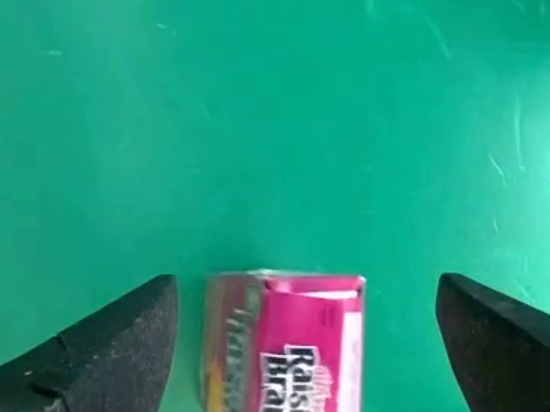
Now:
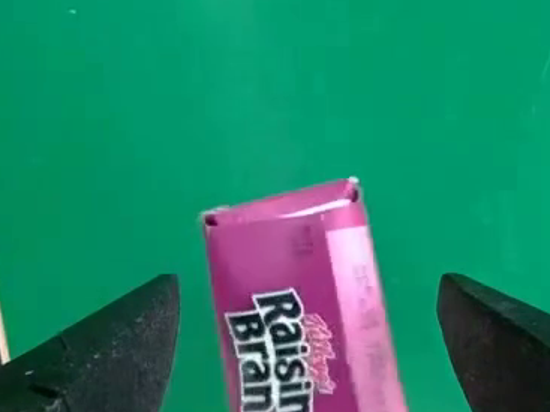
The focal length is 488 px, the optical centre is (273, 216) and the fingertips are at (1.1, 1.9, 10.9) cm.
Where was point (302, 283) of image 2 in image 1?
[321, 344]
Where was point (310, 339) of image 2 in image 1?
[317, 382]
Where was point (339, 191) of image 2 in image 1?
[351, 284]
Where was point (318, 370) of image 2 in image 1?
[317, 404]
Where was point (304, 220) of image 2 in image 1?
[332, 302]
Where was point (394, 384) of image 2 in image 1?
out of view
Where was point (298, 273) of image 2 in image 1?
[320, 337]
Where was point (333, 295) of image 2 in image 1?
[338, 357]
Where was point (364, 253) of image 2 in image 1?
[359, 332]
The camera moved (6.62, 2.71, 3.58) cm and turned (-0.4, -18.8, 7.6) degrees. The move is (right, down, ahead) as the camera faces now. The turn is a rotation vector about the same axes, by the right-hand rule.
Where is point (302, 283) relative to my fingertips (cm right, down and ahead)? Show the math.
In image 1: (321, 344)
Lens distortion: small
With the camera's turn undone = (321, 344) rotated by (0.4, 18.8, -7.6) degrees = (513, 333)
Parallax in x = 513 - 302 = 211 px
Pixels from centre = 513 - 273 = 240 px
Depth = (focal length · move right - pixels from centre · move ahead) / parallax = (488 · 6.62 - 240 · 3.58) / 211 = (3230.56 - 859.2) / 211 = 2371.36 / 211 = 11.2 cm
Right of the camera = (x - centre x) · depth / focal length = (302 - 273) · 11.2 / 488 = 0.7 cm
Down from the camera = (y - centre y) · depth / focal length = (283 - 216) · 11.2 / 488 = 1.5 cm
Offset = (right, down, depth) - fingertips = (0.7, 1.5, 11.2) - (1.1, 1.9, 10.9) = (-0.4, -0.4, 0.3) cm
If I closed now, would that point be between the fingertips? yes
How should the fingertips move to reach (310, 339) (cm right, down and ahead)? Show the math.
In image 1: (317, 382)
Lens distortion: small
With the camera's turn undone = (317, 382) rotated by (0.4, 18.8, -7.6) degrees = (514, 375)
Parallax in x = 514 - 310 = 204 px
Pixels from centre = 514 - 273 = 241 px
Depth = (focal length · move right - pixels from centre · move ahead) / parallax = (488 · 6.62 - 241 · 3.58) / 204 = (3230.56 - 862.78) / 204 = 2367.78 / 204 = 11.6 cm
Right of the camera = (x - centre x) · depth / focal length = (310 - 273) · 11.6 / 488 = 0.9 cm
Down from the camera = (y - centre y) · depth / focal length = (339 - 216) · 11.6 / 488 = 2.9 cm
Offset = (right, down, depth) - fingertips = (0.9, 2.9, 11.6) - (1.1, 1.9, 10.9) = (-0.2, 1.0, 0.7) cm
If I closed now, would that point be between the fingertips? maybe
